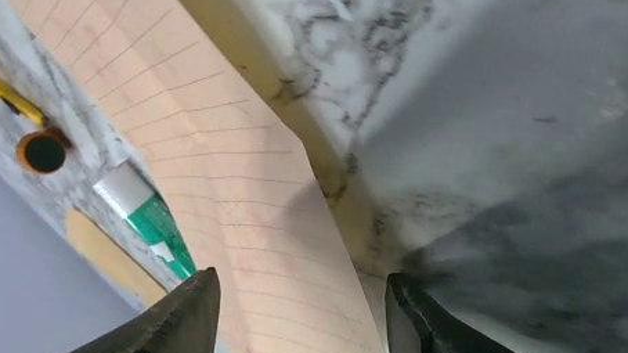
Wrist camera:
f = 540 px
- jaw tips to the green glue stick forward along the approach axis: 9.2 cm
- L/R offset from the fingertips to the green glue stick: left: 8.8 cm
